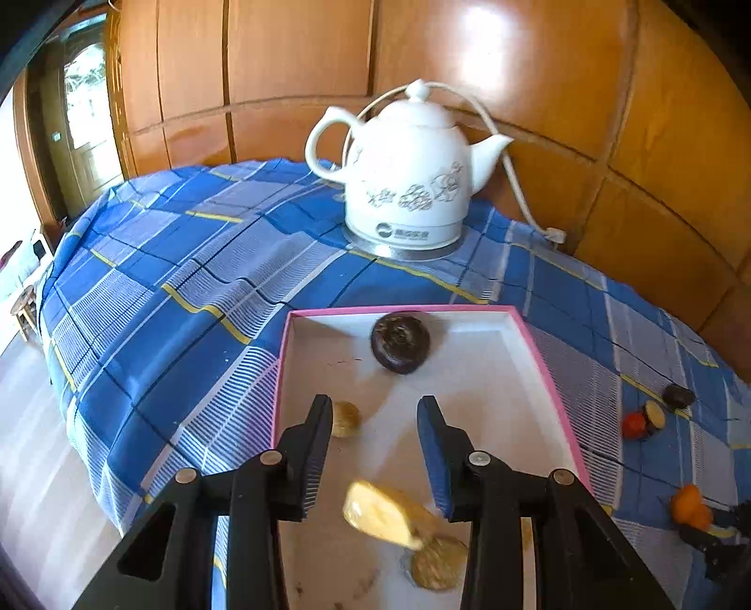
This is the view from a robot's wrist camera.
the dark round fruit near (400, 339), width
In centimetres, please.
4.4
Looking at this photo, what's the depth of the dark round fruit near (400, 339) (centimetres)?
20.6
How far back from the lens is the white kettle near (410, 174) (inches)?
9.8
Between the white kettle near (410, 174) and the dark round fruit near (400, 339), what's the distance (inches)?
6.4
